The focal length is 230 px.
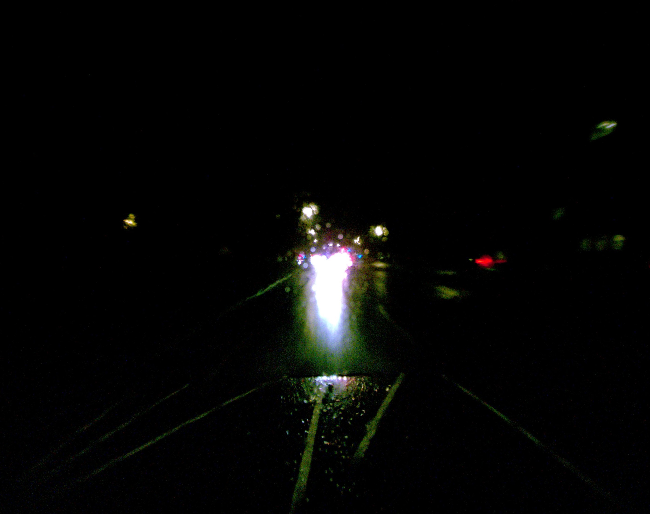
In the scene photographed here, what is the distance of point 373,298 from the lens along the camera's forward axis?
907cm

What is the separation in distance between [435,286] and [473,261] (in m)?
9.00

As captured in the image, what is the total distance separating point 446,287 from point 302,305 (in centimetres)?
720

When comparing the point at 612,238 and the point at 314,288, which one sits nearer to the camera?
the point at 314,288

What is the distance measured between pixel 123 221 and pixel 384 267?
2297 cm

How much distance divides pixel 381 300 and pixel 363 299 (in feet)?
2.25

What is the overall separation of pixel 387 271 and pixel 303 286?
10596mm

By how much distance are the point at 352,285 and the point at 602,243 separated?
1125 inches

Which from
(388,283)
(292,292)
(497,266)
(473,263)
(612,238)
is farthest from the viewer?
(612,238)

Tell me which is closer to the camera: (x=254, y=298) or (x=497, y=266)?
(x=254, y=298)

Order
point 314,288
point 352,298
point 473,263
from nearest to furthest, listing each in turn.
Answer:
point 352,298, point 314,288, point 473,263

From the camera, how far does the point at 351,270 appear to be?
2675cm

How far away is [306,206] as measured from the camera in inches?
771

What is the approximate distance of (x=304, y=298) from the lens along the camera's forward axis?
9497mm

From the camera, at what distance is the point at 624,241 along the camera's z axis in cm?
2143

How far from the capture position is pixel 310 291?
11460 millimetres

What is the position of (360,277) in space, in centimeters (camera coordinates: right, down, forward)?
(272, 142, 1790)

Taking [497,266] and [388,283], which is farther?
[497,266]

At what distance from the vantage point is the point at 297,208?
63.5ft

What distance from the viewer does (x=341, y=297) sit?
943cm

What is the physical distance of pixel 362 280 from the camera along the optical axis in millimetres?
15776

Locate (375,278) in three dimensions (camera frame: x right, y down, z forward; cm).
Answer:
(367, 138, 1690)

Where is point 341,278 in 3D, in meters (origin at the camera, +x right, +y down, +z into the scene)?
(1.15, 1.45, 17.06)
